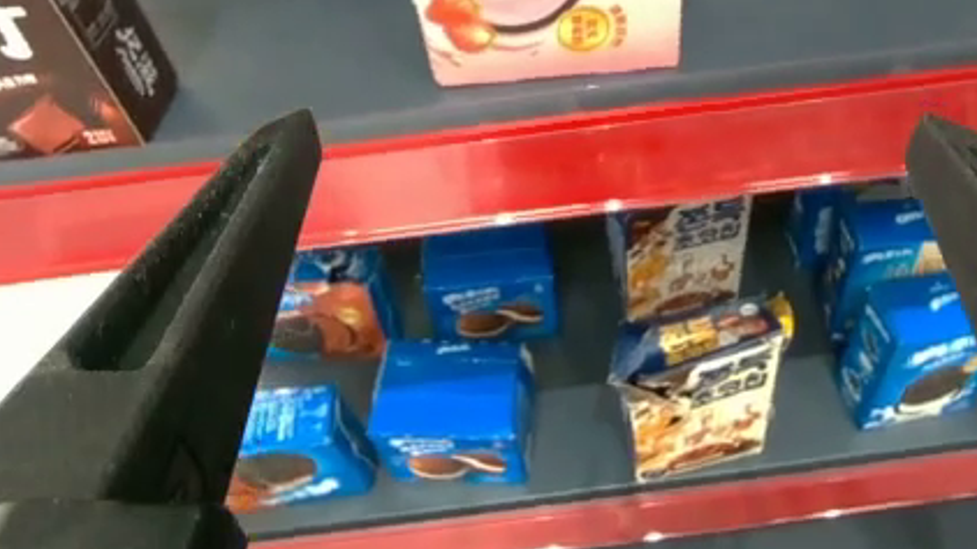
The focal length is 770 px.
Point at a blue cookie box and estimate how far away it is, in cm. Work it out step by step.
Location: (452, 394)
Edge pixels: (374, 410), (531, 414)
Size in the image = sqrt((531 - 374)^2 + (414 - 410)^2) = 157 px
Physical size ≈ 11.2 cm
Distance = focal length * physical size / size in the image = 770 * 11.2 / 157 = 54.9 cm
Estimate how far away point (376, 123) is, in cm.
27.7
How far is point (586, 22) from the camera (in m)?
0.27
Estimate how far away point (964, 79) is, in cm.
27.4
